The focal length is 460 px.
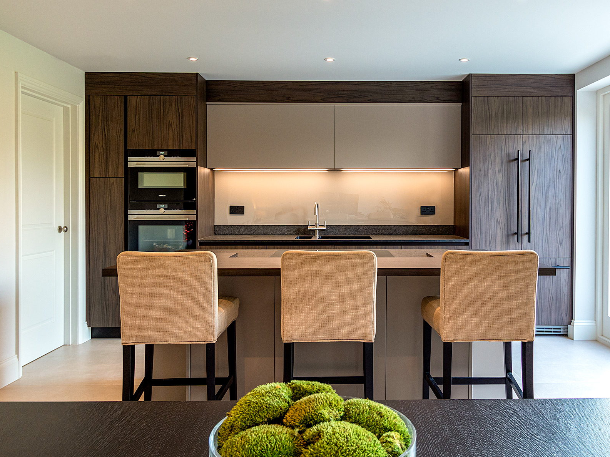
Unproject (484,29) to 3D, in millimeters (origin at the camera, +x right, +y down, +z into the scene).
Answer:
(1243, -1384, 3056)

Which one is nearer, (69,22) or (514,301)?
(514,301)

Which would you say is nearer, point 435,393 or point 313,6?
point 435,393

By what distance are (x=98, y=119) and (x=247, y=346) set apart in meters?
2.96

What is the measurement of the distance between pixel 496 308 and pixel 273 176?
326 cm

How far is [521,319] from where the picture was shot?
80.9 inches

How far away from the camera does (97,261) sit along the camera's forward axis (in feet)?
14.5

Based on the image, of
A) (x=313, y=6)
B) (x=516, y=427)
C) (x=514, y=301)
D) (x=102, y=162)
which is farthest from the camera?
(x=102, y=162)

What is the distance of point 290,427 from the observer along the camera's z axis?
0.47 meters

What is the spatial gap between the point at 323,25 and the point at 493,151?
2.08 m

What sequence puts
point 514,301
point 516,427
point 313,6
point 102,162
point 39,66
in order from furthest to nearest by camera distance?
point 102,162 > point 39,66 > point 313,6 > point 514,301 > point 516,427

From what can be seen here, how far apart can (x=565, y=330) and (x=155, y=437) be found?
14.8 feet

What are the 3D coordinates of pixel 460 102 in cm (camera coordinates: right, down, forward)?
(155, -126, 442)

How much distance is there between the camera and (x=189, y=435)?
2.37ft

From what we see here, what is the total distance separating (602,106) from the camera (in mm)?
4003

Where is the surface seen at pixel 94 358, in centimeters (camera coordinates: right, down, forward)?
(-171, 106, 391)

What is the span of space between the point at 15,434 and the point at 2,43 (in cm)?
349

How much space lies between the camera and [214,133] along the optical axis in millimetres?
4529

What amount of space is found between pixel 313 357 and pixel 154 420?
5.86 feet

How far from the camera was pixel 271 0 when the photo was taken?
8.88 ft

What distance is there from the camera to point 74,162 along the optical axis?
4269mm

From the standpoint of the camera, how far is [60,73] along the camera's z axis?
4.01 m

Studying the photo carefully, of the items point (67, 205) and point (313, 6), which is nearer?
point (313, 6)
